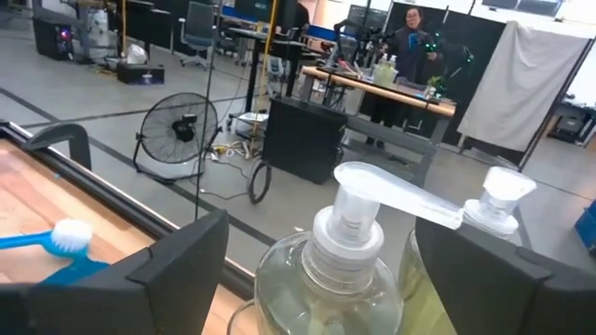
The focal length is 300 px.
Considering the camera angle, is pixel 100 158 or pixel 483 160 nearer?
pixel 100 158

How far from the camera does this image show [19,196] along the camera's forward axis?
41.7 centimetres

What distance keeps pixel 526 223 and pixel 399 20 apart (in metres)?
2.878

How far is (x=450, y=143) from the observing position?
445.3cm

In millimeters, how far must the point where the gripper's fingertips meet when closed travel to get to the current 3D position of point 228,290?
290

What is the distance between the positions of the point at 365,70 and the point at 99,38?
13.204ft

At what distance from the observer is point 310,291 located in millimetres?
124

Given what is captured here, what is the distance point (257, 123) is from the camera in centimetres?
282.5

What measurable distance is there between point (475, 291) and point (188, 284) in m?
0.073

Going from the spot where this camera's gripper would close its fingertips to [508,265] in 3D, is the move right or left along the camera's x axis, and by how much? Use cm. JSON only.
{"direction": "right", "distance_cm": 3.7}

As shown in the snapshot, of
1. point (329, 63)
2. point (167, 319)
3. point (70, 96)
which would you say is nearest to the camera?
point (167, 319)

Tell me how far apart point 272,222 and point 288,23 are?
1.579m

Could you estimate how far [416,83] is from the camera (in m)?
2.714

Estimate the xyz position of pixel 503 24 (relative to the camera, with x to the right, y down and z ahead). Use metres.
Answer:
(2.590, -1.804, 3.729)

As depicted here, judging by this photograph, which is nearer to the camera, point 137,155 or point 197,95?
point 197,95

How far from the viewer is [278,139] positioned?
2.493 metres

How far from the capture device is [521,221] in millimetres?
2719

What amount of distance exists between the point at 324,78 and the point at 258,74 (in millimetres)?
1247

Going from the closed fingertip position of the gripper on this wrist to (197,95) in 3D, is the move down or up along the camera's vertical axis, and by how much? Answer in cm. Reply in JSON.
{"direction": "up", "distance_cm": 51.0}

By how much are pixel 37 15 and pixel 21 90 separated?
1866mm

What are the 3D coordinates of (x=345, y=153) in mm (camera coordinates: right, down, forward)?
(477, -154, 2863)

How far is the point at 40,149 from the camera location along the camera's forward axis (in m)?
0.504

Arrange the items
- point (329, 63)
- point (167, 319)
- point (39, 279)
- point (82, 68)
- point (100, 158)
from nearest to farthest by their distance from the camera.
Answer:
point (167, 319) → point (39, 279) → point (100, 158) → point (329, 63) → point (82, 68)

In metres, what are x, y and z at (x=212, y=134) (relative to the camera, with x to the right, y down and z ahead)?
(-0.594, -0.251, 2.170)

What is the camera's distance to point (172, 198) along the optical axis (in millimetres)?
1892

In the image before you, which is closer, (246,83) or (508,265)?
(508,265)

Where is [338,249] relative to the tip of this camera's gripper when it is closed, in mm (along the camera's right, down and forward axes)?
(6, 13, 9)
